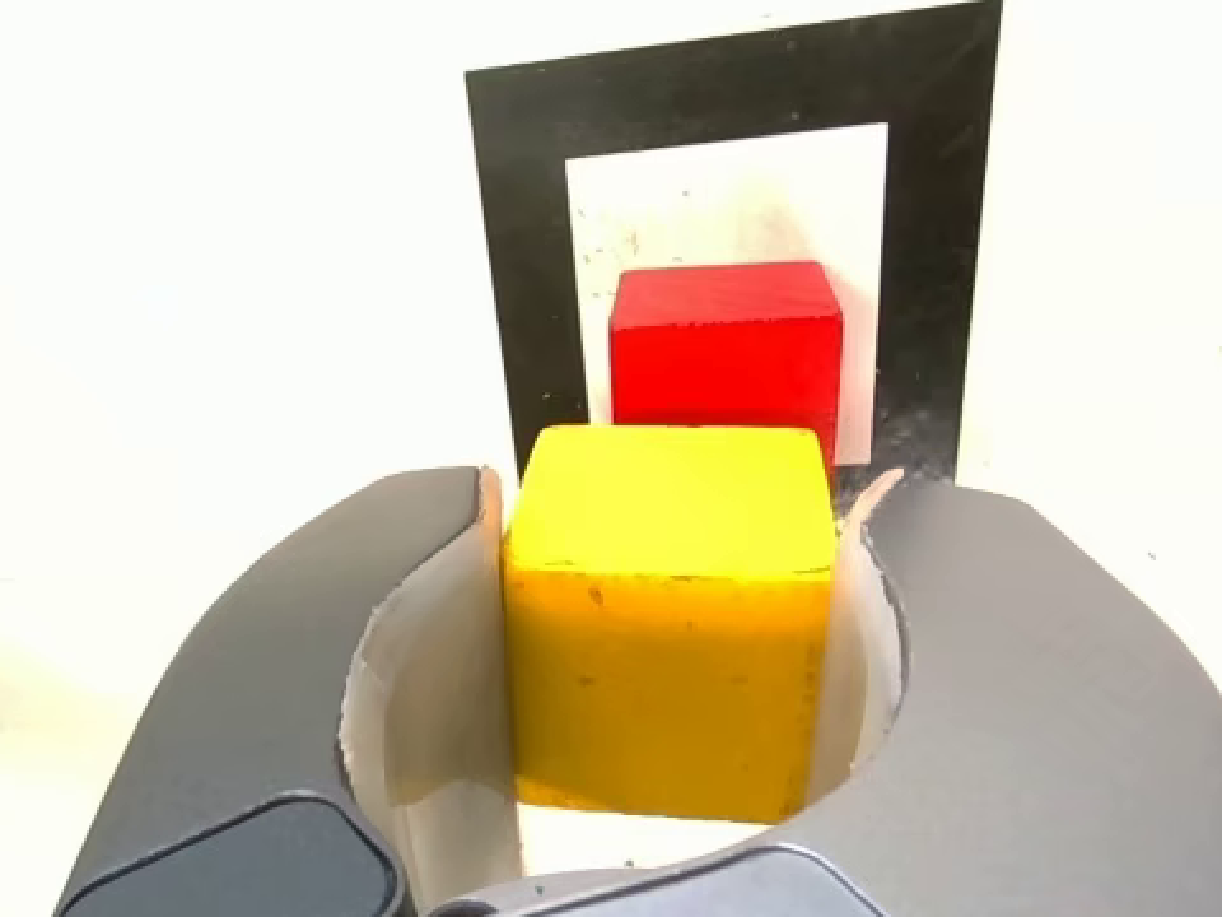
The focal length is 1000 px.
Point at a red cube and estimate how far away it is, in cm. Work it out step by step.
Location: (716, 342)
Opposite edges: (613, 355), (839, 367)
Apparent size = sqrt((839 - 613)**2 + (367 - 355)**2) = 226 px
True size ~ 3.8 cm
Distance from the camera = focal length * true size / apparent size = 1000 * 3.8 / 226 = 16.8 cm
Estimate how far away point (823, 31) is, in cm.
18.0
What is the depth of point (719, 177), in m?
0.196
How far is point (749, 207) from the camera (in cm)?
19.7
